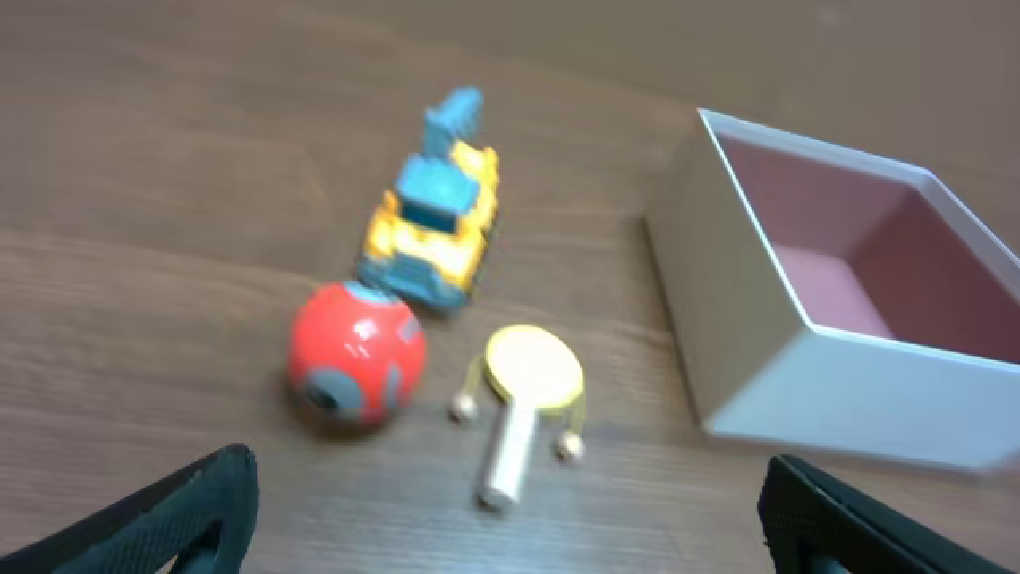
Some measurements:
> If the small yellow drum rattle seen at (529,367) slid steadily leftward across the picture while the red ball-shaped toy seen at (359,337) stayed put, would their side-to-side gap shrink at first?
yes
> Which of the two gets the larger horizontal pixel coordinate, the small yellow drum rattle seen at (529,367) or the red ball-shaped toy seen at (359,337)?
the small yellow drum rattle
